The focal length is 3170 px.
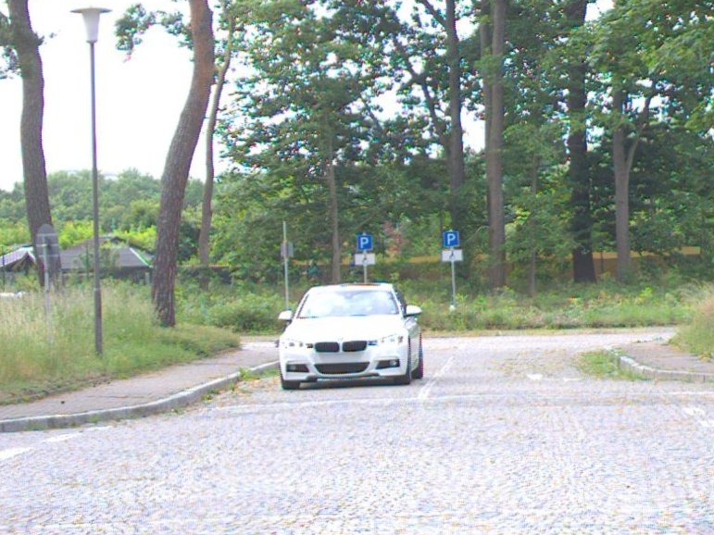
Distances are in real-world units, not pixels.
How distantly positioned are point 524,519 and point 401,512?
1122 mm

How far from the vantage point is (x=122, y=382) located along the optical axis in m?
43.7

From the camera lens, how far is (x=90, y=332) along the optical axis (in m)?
46.4

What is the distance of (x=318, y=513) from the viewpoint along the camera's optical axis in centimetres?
1959

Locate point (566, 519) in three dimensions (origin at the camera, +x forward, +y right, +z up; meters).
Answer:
(18.67, 1.23, -1.48)

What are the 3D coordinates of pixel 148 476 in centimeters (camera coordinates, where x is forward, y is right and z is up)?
(2386, -156, -155)

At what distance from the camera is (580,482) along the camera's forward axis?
2183cm

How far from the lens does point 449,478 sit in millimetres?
22530

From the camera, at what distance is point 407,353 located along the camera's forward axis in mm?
43414

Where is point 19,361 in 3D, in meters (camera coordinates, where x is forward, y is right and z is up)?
(41.47, -4.36, -1.21)

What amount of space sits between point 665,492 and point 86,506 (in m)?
3.80

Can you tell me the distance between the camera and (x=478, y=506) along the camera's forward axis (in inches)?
780

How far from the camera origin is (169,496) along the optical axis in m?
21.6

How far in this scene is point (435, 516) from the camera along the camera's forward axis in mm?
19236
